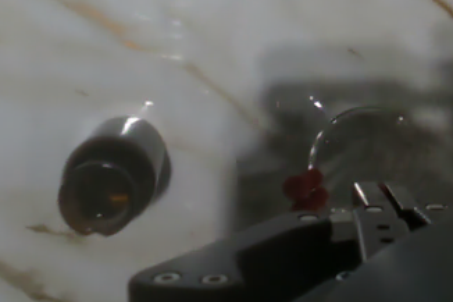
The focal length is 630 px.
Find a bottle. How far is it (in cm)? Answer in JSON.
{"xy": [117, 169], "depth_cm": 34.7}
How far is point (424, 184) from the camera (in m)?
0.471
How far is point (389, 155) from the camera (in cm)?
46.6
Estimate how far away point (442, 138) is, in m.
0.469
